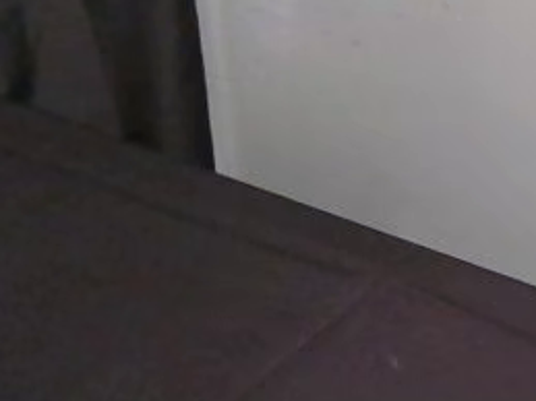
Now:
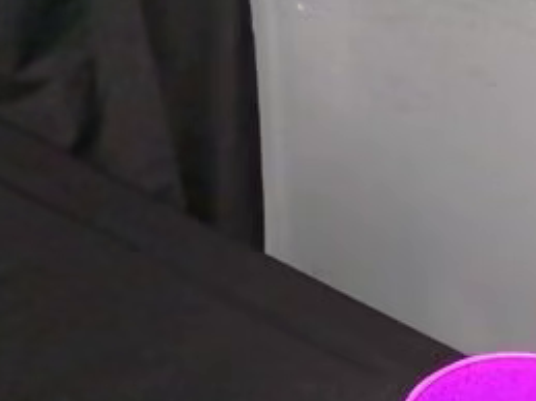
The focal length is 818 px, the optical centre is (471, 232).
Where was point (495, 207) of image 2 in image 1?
[457, 137]
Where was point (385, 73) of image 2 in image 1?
[333, 5]
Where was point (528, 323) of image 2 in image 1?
[498, 257]
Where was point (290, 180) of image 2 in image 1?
[240, 133]
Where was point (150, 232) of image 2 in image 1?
[91, 160]
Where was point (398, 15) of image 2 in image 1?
out of view
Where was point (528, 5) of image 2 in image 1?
out of view
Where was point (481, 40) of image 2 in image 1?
out of view
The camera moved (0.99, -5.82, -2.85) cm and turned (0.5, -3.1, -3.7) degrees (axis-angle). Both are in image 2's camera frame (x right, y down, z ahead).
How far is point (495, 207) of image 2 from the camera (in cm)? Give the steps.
In image 1: (457, 137)
Lens distortion: small
Corrected for the turn = (457, 137) rotated by (-0.5, 3.1, 3.7) degrees = (507, 145)
Disparity in y = 145 - 207 = -62 px
Pixels from centre = 145 - 232 = -87 px
Depth = (focal length × move down - pixels from centre × move ahead) / disparity = (818 × (-5.82) - (-87) × (-2.85)) / (-62) = (-4760.76 - 247.95) / (-62) = -5008.71 / (-62) = 80.8 cm
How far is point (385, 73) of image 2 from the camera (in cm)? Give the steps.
In image 1: (333, 5)
Lens distortion: small
Corrected for the turn = (333, 5) rotated by (-0.5, 3.1, 3.7) degrees = (393, 7)
Disparity in y = 7 - 73 = -66 px
Pixels from centre = 7 - 232 = -225 px
Depth = (focal length × move down - pixels from centre × move ahead) / disparity = (818 × (-5.82) - (-225) × (-2.85)) / (-66) = (-4760.76 - 641.25) / (-66) = -5402.01 / (-66) = 81.8 cm
